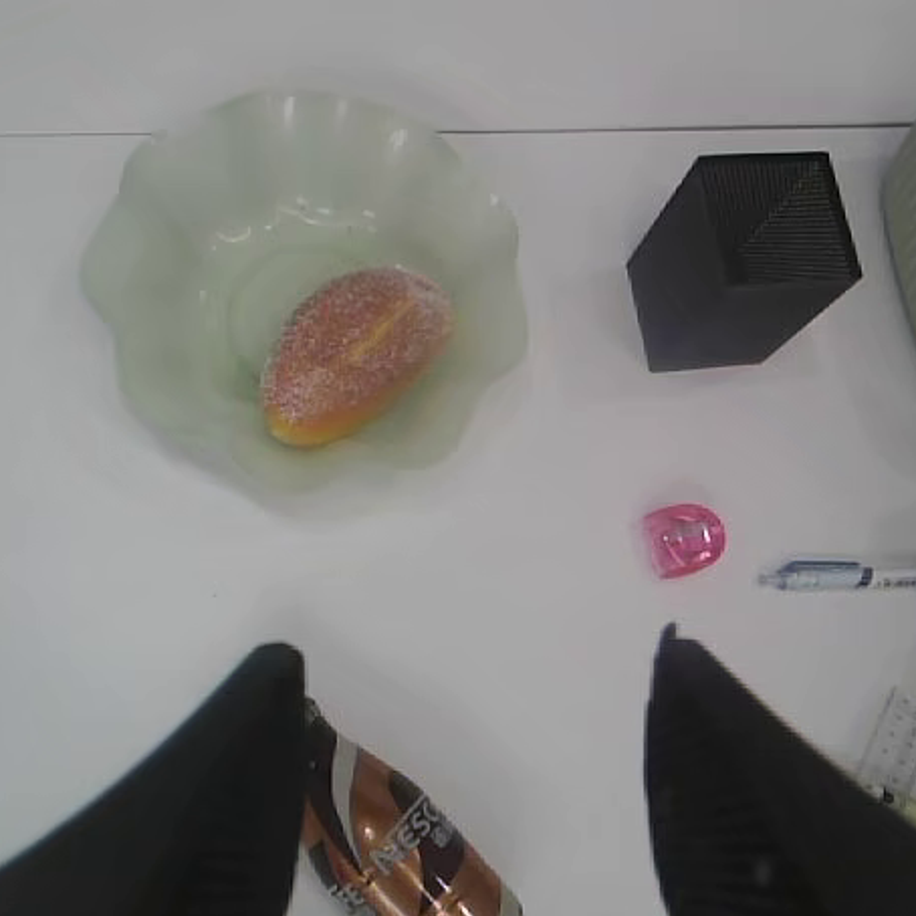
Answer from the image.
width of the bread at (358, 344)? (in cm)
6.4 centimeters
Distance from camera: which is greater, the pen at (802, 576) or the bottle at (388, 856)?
The pen
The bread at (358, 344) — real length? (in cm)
11.0 centimeters
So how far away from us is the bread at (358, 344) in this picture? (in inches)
18.8 inches
